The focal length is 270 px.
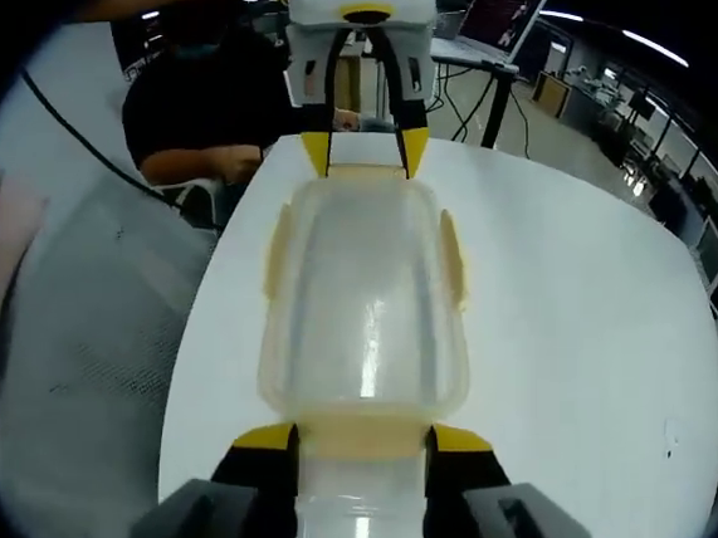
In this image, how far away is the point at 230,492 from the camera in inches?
1.75

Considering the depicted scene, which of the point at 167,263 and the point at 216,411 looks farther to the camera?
the point at 167,263

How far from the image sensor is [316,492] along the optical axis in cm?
13.0

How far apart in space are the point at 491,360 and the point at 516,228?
0.169 m

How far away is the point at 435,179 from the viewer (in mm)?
315

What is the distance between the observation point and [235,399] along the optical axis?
0.168 metres

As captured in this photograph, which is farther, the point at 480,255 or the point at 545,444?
the point at 480,255

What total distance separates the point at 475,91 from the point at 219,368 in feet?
12.635

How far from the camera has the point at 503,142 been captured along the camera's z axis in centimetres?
187.6

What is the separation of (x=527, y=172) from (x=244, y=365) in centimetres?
46.5

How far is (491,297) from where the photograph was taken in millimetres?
217

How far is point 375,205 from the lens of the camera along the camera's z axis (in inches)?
6.98

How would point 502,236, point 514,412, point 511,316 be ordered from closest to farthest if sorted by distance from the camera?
point 514,412
point 511,316
point 502,236

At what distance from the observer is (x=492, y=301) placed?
0.705 ft

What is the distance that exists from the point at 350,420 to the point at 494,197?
1.014 feet

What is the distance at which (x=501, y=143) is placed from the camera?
185.3 centimetres

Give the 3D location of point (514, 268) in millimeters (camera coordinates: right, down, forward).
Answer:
(158, -4, 236)

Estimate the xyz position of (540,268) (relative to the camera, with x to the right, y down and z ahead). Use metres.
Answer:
(0.194, -0.006, 0.237)

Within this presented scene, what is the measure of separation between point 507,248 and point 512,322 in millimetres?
88

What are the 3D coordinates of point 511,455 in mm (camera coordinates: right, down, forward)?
(117, 137, 138)

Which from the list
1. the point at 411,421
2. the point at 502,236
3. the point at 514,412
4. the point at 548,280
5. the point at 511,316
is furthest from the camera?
the point at 502,236

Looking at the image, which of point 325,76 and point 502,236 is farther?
point 502,236

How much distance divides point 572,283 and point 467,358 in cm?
17.3
